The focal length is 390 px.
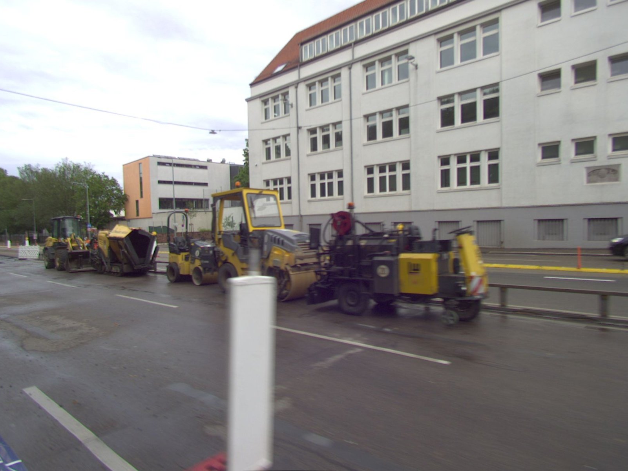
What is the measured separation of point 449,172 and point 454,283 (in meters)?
22.7

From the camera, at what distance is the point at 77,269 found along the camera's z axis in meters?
17.7

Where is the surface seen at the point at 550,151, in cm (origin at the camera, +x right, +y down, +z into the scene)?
(1304, -450, 2240)

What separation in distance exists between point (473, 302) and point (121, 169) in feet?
257

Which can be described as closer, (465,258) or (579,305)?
(465,258)

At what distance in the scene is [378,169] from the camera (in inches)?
1153

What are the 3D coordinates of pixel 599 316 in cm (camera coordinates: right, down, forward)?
(462, 128, 664)

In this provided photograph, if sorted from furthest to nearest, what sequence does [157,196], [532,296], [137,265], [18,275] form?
1. [157,196]
2. [18,275]
3. [137,265]
4. [532,296]

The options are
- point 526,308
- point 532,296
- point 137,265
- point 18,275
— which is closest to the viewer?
point 526,308

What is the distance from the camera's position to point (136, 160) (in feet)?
223

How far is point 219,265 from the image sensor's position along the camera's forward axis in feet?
34.2

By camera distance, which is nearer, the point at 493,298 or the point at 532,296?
the point at 493,298

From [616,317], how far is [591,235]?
57.9 feet

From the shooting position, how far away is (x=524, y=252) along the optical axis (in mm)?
20967

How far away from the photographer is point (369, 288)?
7325mm

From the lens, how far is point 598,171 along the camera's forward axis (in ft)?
68.4

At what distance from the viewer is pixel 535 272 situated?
459 inches

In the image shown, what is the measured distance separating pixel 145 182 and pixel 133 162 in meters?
6.00

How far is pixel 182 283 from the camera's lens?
1240cm

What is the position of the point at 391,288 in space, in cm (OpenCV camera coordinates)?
(131, 88, 679)

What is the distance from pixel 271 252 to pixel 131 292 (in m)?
4.37

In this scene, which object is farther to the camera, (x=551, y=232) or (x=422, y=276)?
(x=551, y=232)

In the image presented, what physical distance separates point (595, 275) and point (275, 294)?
331 inches
